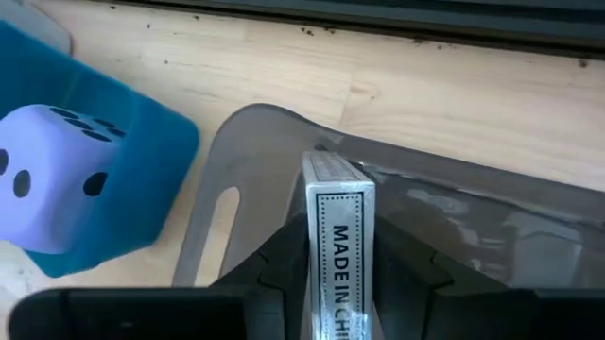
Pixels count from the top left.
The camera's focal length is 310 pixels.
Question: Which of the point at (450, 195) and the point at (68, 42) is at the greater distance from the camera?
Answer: The point at (68, 42) lies farther out.

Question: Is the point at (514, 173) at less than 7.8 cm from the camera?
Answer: no

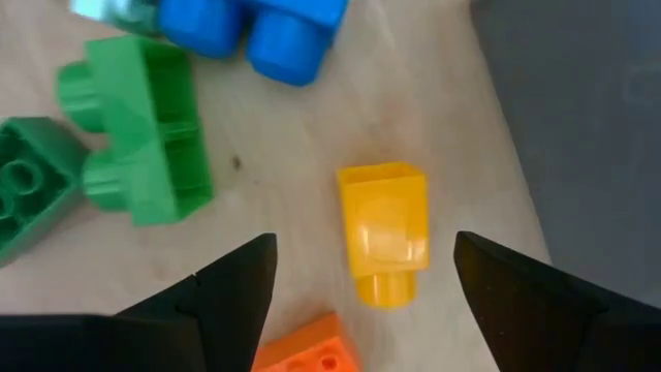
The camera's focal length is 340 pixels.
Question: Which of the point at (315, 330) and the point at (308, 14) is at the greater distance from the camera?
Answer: The point at (315, 330) lies farther out.

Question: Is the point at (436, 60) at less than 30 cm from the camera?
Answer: yes

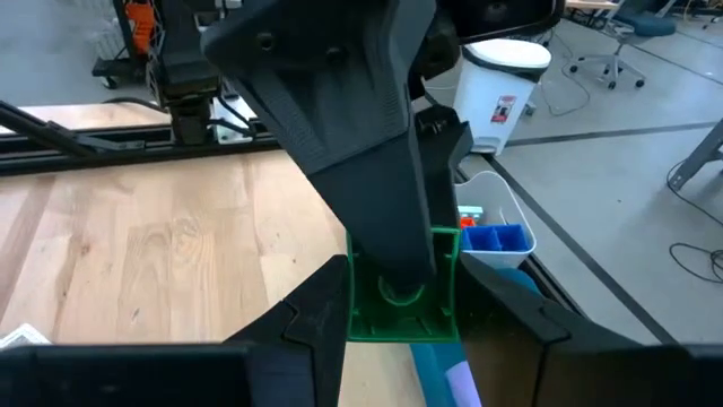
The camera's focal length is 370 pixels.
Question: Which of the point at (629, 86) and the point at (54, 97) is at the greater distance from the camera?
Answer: The point at (629, 86) lies farther out.

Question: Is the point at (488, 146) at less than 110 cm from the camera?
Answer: no

